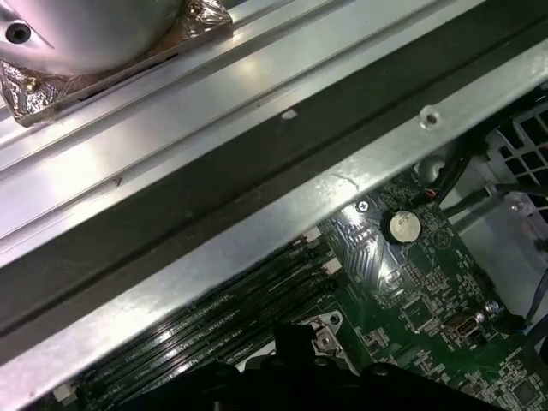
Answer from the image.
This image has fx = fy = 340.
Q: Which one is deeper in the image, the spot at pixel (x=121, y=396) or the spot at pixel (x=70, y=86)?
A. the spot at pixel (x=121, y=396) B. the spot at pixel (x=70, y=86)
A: B
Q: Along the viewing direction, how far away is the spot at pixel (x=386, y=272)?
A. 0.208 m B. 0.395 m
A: A
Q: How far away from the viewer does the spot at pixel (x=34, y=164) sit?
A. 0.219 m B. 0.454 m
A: A
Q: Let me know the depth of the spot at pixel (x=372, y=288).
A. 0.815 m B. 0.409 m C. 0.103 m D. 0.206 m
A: D
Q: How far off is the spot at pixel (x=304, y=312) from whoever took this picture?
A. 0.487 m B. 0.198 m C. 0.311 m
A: B
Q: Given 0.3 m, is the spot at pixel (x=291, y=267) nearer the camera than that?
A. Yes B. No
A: A
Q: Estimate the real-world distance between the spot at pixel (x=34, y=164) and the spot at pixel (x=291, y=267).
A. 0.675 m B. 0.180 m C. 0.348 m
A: B
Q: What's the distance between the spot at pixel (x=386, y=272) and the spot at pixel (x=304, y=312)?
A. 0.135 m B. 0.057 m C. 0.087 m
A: B
